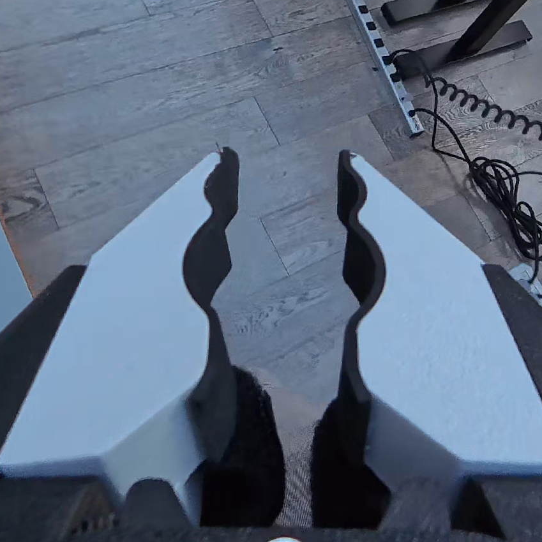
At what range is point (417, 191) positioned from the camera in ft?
4.773

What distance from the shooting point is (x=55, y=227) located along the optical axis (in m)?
1.221

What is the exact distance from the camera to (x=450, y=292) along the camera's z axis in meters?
0.089

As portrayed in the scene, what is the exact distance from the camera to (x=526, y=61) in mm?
1675

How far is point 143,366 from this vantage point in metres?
0.079

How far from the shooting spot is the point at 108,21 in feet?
4.477
